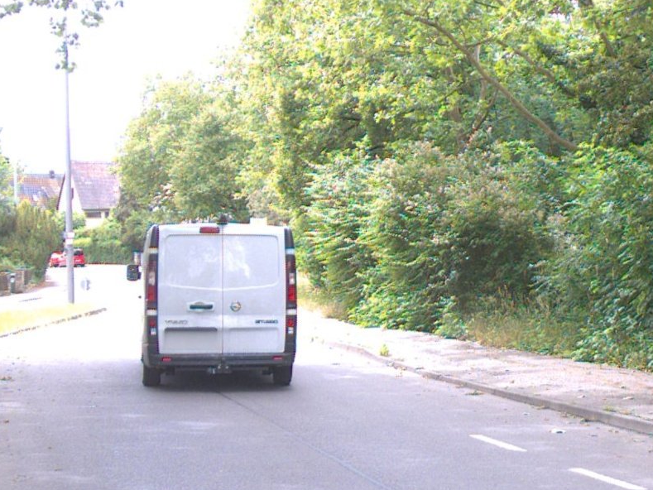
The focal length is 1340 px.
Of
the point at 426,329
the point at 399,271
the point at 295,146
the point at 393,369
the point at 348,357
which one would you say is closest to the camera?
the point at 393,369

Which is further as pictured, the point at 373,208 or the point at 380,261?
the point at 380,261

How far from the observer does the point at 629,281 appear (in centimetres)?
1785

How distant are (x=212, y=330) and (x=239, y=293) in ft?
1.73

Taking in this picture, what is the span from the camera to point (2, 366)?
1958cm

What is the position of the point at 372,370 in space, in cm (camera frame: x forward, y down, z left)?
(1901, 170, -66)

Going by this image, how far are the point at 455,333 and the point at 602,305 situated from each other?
394 cm

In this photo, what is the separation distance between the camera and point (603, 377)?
16.0 meters

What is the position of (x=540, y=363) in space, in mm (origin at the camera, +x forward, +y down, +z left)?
(18184, 1552, -2941)

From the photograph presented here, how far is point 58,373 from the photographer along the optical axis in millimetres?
18367

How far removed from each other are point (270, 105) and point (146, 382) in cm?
2470

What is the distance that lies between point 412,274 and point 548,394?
12373mm

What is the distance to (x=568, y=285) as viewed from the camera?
19.8 meters

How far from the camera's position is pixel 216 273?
15643mm

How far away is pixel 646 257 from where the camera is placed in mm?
17088

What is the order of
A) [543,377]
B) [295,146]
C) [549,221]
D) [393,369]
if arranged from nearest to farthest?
[543,377] < [393,369] < [549,221] < [295,146]

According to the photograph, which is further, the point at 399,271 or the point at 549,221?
the point at 399,271

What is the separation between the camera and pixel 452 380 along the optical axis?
1711 cm

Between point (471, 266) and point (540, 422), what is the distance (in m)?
12.4

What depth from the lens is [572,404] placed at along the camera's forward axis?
13.6 m

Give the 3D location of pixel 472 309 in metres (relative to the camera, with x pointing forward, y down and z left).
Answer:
(25.09, 1.17, -2.76)

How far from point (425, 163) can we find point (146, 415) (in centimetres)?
1491

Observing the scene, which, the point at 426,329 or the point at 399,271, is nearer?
the point at 426,329
